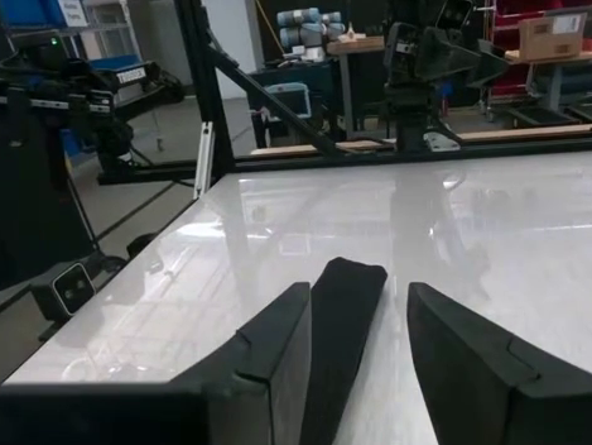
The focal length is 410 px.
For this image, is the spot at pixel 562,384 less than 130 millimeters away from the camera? Yes
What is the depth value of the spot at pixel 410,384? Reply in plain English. Somewhere near 291 millimeters.
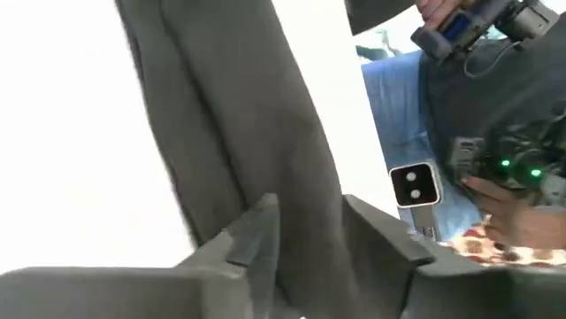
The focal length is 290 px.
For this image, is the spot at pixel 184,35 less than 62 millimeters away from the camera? No
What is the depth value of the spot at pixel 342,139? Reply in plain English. Somewhere near 246 millimeters.
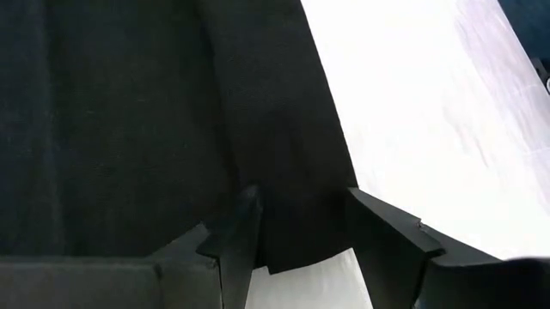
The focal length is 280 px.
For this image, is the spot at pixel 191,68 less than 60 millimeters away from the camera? No
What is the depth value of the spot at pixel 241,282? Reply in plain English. Somewhere near 79 millimeters.
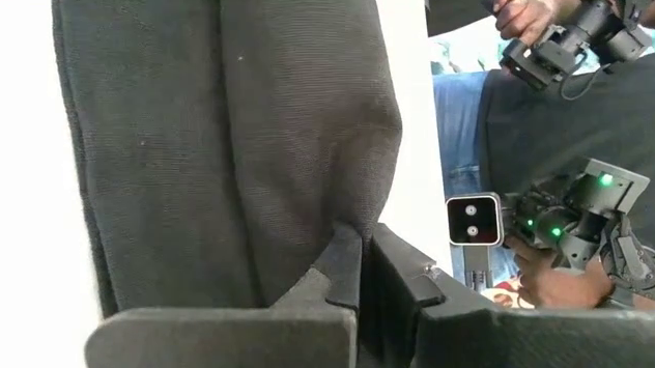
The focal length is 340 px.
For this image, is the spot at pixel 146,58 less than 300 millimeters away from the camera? Yes
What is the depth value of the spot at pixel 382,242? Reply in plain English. Somewhere near 89 millimeters.
